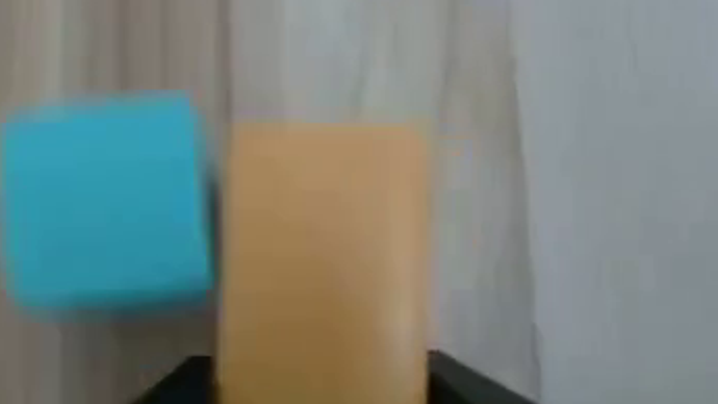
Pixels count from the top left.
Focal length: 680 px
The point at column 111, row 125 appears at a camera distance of 4 inches.
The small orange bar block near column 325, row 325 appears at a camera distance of 4 inches.
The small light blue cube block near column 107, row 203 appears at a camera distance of 4 inches.
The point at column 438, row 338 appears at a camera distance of 5 inches.
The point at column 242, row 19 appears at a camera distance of 5 inches.
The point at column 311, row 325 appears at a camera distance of 4 inches.
